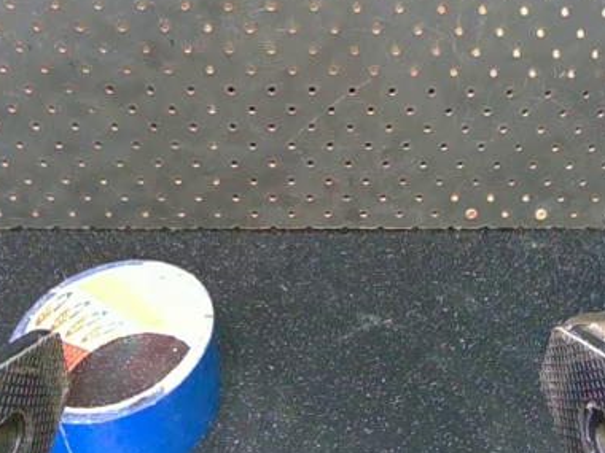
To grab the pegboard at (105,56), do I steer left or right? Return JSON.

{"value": "left"}

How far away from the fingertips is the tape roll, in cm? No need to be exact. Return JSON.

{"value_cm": 20}

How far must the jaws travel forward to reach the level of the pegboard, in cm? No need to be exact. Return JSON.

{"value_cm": 24}

